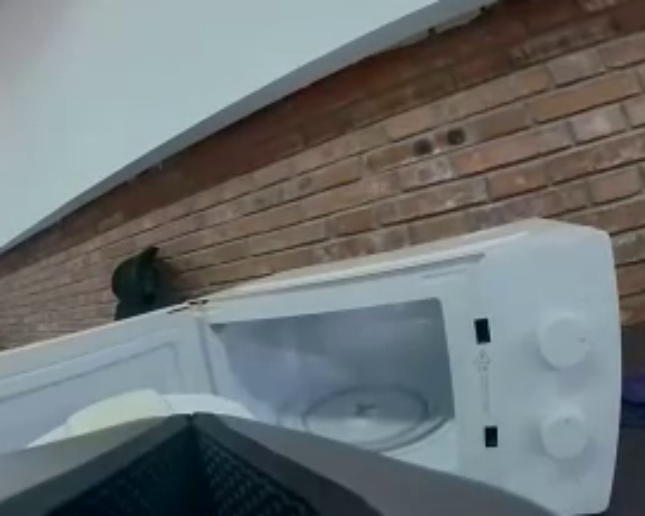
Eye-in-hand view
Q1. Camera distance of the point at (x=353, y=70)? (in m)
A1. 0.834 m

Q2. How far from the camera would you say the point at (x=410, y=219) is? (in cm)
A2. 84.1 cm

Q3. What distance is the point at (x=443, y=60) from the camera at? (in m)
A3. 0.765 m

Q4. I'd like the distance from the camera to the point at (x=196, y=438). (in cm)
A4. 9.4 cm

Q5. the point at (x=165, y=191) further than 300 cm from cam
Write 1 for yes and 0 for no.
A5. 0

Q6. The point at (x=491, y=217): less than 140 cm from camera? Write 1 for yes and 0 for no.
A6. 1

